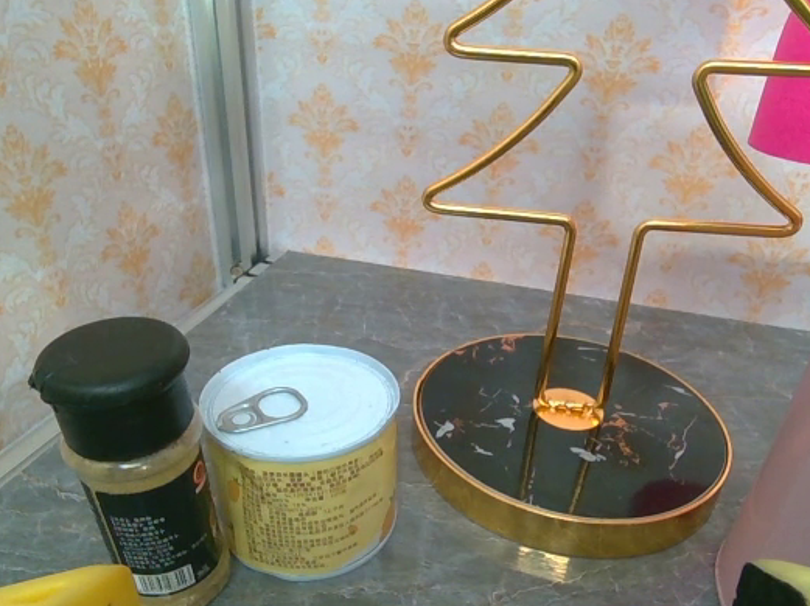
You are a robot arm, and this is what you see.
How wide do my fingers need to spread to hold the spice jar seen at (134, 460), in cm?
roughly 3.6 cm
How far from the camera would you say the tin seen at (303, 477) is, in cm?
roughly 20.8 cm
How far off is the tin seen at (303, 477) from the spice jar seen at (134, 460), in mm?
roughly 55 mm
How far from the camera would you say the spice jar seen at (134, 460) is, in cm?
roughly 17.5 cm
